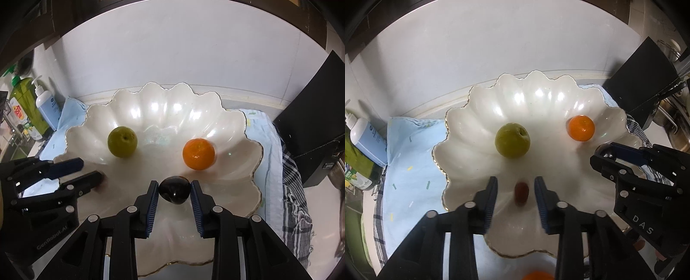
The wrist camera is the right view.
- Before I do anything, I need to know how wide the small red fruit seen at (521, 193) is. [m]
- About 0.018 m, judging by the image.
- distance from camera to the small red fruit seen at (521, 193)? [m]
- The depth is 0.151 m.
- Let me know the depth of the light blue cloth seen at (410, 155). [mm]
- 205 mm, roughly.
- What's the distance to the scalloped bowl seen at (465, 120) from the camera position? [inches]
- Maybe 7.3 in.
